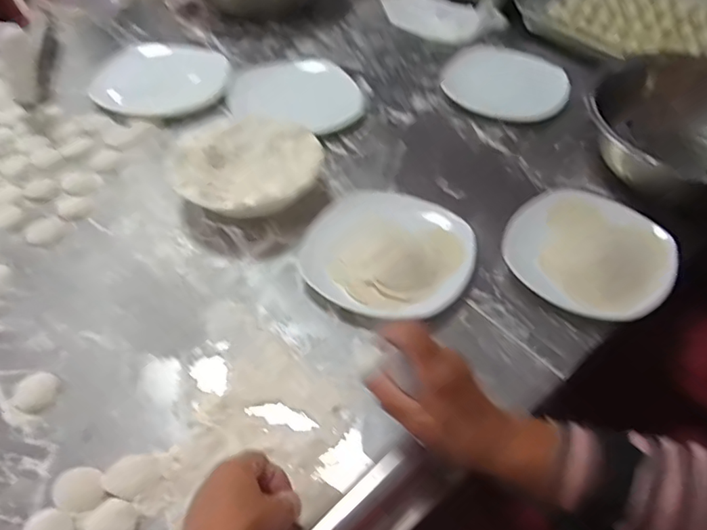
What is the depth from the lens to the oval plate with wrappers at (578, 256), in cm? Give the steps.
Opposite edges: (501, 252), (678, 252)
Actual size across the line of sight ≈ 20.2 cm
Size in the image = 678 - 501 = 177 px
Focal length ≈ 540 px
Distance = focal length * actual size / size in the image = 540 * 20.2 / 177 = 61.6 cm
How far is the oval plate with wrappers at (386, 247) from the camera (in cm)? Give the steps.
Opposite edges: (296, 255), (476, 255)
Actual size across the line of sight ≈ 20.1 cm
Size in the image = 476 - 296 = 180 px
Distance = focal length * actual size / size in the image = 540 * 20.1 / 180 = 60.3 cm
